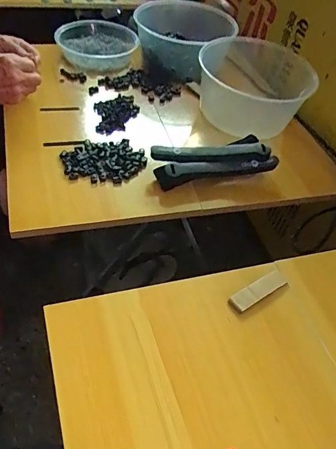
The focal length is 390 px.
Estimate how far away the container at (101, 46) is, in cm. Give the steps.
Edges: (56, 44), (139, 44)
Real span ≈ 19.8 cm
Apparent span = 139 − 56 = 83 px
Distance from the camera = focal length × real span ÷ apparent span = 390 × 19.8 ÷ 83 = 93.0 cm
